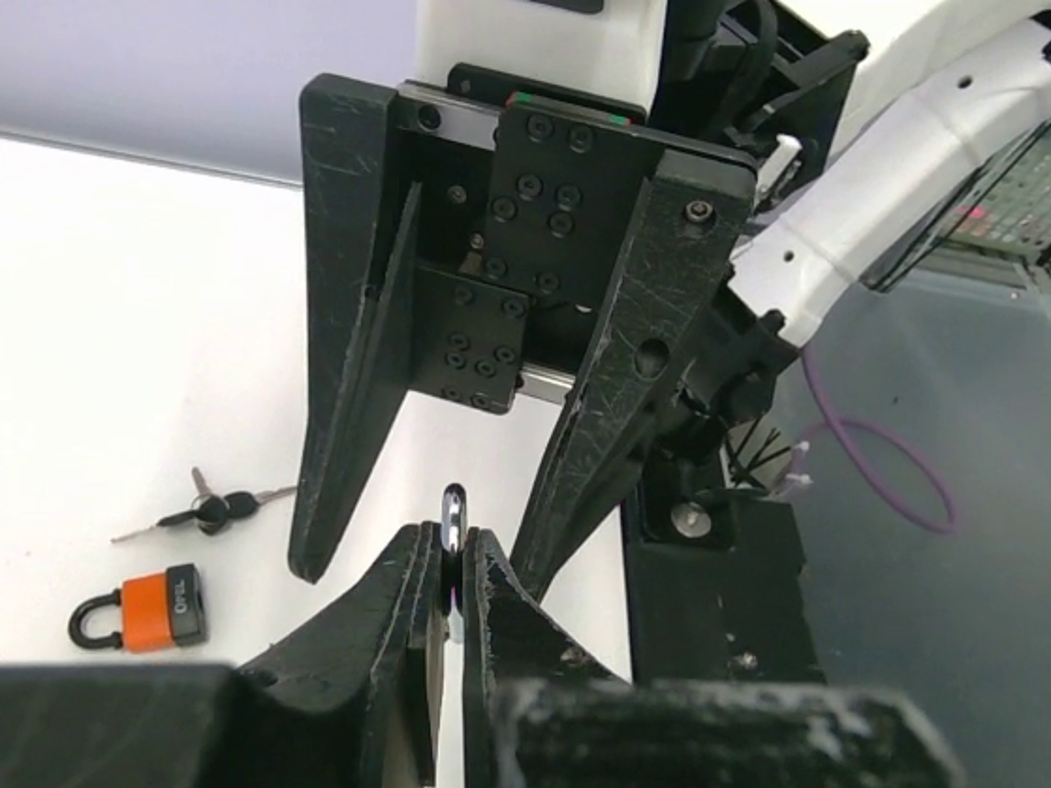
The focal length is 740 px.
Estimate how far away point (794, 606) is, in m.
0.519
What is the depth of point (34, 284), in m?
0.565
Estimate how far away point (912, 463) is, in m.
0.627
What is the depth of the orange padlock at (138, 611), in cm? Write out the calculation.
True size ≈ 7.8 cm
Opposite edges: (69, 622), (204, 602)
Size in pixels = √((204 - 69)² + (622 - 602)²) = 136 px
Depth = focal length · true size / size in pixels = 740 · 7.8 / 136 = 42.4 cm
